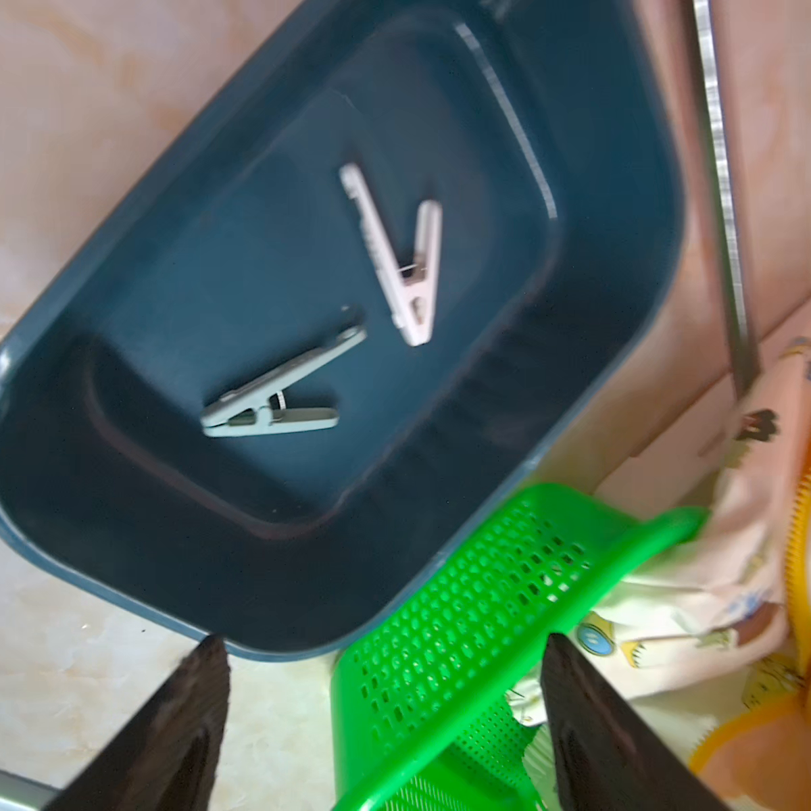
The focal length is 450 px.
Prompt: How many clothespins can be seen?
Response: There are two clothespins.

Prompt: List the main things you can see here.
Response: dark blue bin, clothespins, green basket, patterned fabric, metal bar, gripper fingers

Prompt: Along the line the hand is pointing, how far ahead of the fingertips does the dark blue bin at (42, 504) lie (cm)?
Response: 5.2 centimetres.

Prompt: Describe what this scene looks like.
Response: A dark blue plastic bin sits on a light, marbled surface with a pale pink clip and a grey-green clip inside it. Beside it is a bright green basket with holes, along with some patterned fabric. Two dark gripper fingers reach in from the bottom edge.

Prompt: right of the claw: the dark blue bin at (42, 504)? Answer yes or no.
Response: No.

